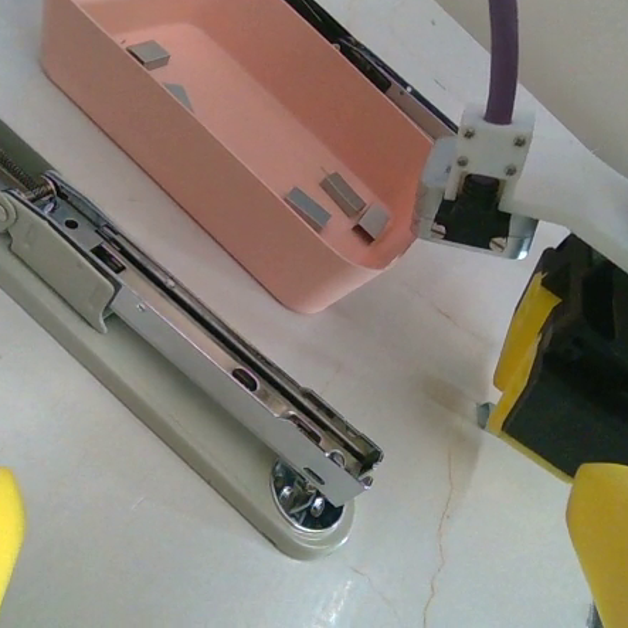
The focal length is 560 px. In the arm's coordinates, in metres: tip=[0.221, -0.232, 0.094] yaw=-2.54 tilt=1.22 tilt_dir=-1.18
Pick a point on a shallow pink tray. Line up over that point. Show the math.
Shallow pink tray: at (287, 114)
Spot straight below the gripper: (141, 593)
Error right in the picture: about 0.038 m
Error up in the picture: about 0.247 m
Picture right, in the arm's axes = (cos(yaw), sin(yaw)) = (cos(-2.54), sin(-2.54)) = (-0.824, -0.566)
Picture up, in the arm's axes = (-sin(yaw), cos(yaw)) = (0.566, -0.824)
Move = error right * picture right + error up * picture up = 0.038 * (-0.824, -0.566) + 0.247 * (0.566, -0.824) = (0.108, -0.225) m
Goal = tip + move = (0.221, -0.232) + (0.108, -0.225) = (0.329, -0.457) m
Length of the move = sqrt(0.108^2 + (-0.225)^2) = 0.250 m
Lined up before the move (within 0.02 m)? 0.250 >= 0.02, so no
